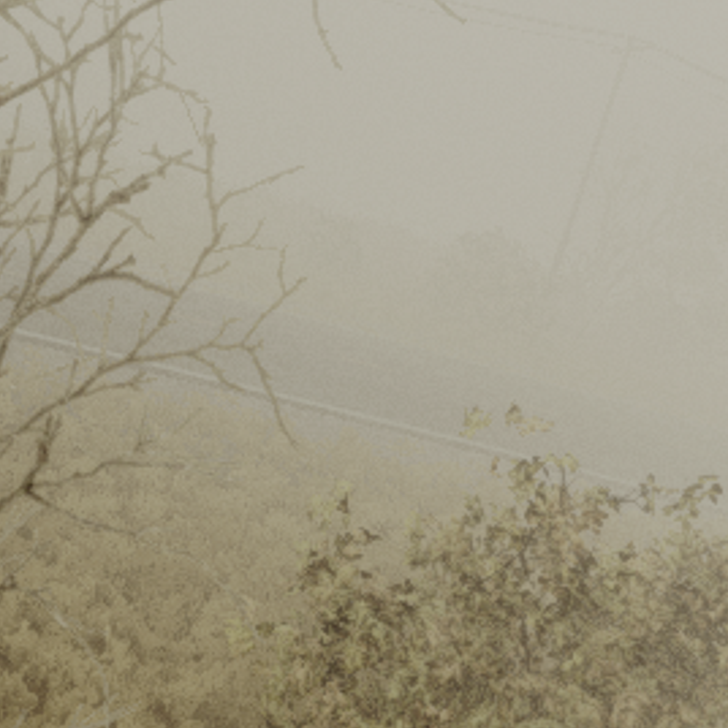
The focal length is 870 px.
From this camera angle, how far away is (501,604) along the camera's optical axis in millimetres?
8438

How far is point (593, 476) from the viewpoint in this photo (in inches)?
857

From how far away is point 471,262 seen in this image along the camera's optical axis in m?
34.0

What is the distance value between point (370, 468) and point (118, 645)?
8.46 metres

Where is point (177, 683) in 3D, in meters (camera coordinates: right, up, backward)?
(-2.07, -3.40, -9.94)

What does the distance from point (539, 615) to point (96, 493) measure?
8.10 metres

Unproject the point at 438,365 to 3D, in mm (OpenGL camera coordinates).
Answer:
(2136, 128, -26295)

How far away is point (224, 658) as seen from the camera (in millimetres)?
11035

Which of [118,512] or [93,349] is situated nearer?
[118,512]

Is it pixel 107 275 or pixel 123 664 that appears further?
pixel 123 664

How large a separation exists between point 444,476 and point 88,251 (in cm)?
1471

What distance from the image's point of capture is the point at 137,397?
1641 cm

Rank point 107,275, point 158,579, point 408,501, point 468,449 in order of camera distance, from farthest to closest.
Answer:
point 468,449 → point 408,501 → point 158,579 → point 107,275

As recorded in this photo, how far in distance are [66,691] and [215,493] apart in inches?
202

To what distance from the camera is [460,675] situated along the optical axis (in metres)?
8.23

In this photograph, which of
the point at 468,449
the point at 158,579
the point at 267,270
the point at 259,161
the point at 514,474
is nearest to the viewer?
the point at 514,474

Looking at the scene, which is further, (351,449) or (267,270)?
(267,270)
